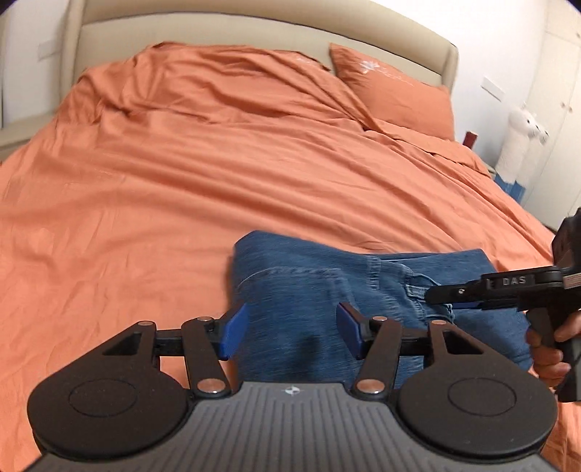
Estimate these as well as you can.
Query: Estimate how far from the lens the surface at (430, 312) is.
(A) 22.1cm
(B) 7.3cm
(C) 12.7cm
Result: (A)
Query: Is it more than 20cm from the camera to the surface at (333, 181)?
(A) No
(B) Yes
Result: (B)
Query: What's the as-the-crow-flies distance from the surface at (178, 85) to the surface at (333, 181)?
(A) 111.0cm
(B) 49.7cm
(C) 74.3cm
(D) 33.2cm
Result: (B)
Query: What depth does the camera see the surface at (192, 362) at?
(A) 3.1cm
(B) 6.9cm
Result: (B)
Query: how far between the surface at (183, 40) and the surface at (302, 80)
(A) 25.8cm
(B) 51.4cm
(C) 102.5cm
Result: (B)
